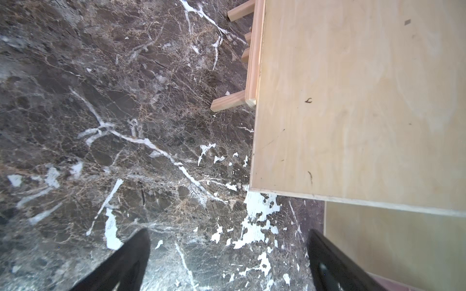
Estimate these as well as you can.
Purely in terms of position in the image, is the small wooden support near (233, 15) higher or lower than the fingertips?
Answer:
higher
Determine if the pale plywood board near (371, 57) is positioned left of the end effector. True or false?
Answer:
false
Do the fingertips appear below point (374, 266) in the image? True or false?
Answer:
false
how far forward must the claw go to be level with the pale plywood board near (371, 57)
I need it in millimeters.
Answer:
around 101 millimeters
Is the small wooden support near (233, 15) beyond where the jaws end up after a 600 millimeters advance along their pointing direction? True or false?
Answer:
false
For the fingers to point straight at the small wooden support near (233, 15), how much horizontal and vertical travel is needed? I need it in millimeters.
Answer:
right by 12 millimeters; up by 152 millimeters
